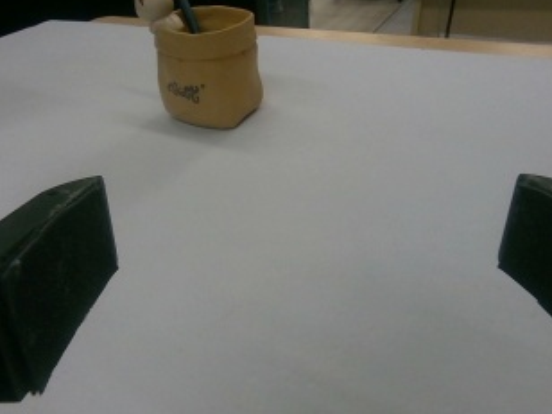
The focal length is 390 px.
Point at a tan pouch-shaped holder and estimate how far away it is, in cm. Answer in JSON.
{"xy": [210, 69], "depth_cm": 28.3}
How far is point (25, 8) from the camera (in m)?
1.214
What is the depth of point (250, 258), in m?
0.207
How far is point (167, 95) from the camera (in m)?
0.316
